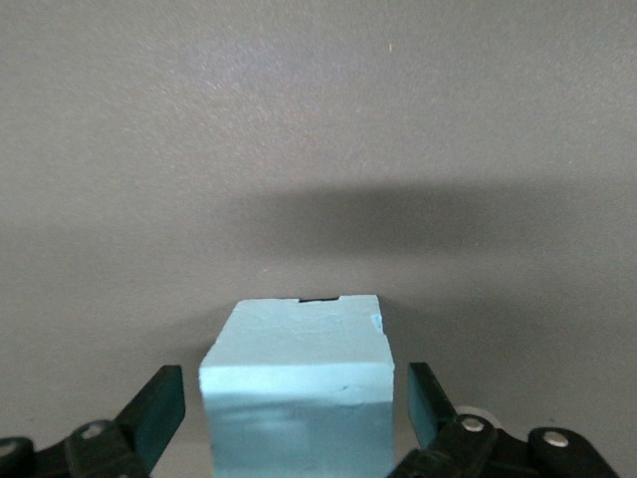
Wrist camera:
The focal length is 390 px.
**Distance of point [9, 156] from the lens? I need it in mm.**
156 millimetres.

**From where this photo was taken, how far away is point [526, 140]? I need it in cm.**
14.9 centimetres.

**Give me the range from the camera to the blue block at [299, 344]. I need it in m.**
0.125 metres.

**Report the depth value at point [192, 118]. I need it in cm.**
15.1 centimetres.

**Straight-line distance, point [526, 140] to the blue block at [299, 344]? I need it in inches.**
4.5 inches.

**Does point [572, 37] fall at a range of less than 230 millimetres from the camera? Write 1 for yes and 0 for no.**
1

